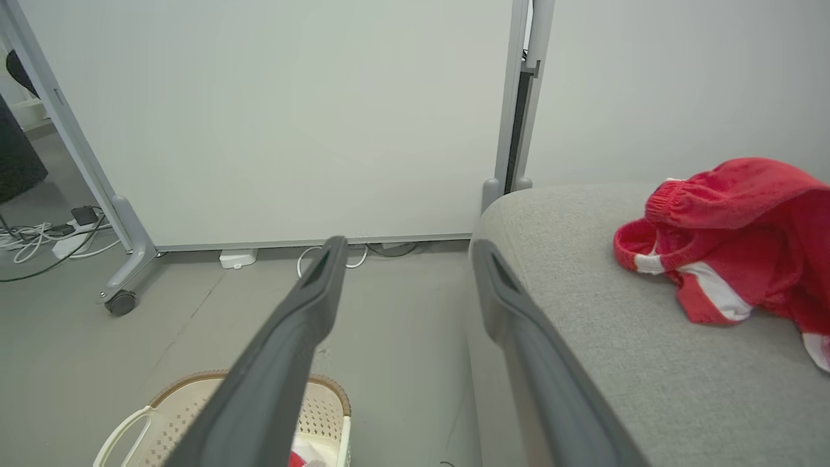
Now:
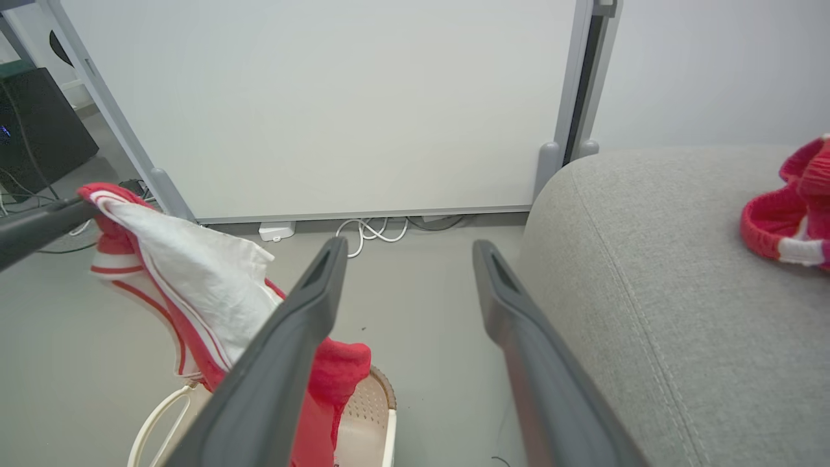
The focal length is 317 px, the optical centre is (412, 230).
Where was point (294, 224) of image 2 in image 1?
[256, 252]
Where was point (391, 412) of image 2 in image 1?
[346, 419]
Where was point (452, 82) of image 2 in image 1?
[406, 125]
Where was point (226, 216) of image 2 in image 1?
[186, 244]
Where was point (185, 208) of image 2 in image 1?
[145, 235]
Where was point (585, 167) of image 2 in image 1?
[511, 201]
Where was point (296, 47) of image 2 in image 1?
[265, 90]
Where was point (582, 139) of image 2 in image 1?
[518, 176]
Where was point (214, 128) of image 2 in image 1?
[180, 159]
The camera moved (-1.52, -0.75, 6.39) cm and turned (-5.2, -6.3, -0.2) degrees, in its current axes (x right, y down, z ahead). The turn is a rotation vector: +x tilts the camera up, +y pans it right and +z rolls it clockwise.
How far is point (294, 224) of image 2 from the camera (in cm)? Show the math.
Same point in image 1: (256, 252)
Lens distortion: small
With the camera's turn undone = (256, 252) rotated by (5.2, 6.3, 0.2) degrees = (297, 222)
Disparity in x = 297 − 294 = 3 px, too small to triangulate
Depth ≈ 92.3 cm
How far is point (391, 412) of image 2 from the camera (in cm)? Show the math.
Same point in image 1: (346, 419)
Lens distortion: small
With the camera's turn undone = (346, 419) rotated by (5.2, 6.3, 0.2) degrees = (383, 379)
Disparity in y = 379 − 412 = -33 px
Pixels from centre = 379 − 230 = 149 px
Depth = (focal length × move down − pixels from centre × move ahead) / disparity = (317 × (-0.75) − 149 × 6.39) / (-33) = (-237.75 − 952.11) / (-33) = -1189.86 / (-33) = 36.1 cm
